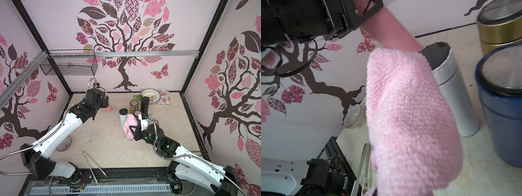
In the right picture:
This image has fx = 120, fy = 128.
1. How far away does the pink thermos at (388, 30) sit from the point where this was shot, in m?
0.232 m
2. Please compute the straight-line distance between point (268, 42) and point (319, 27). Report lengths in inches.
2.6 in
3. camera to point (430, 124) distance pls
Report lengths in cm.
5.5 cm
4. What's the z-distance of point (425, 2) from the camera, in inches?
21.5 in
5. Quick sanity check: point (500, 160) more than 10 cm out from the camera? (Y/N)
Y
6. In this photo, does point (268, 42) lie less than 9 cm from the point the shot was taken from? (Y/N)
N
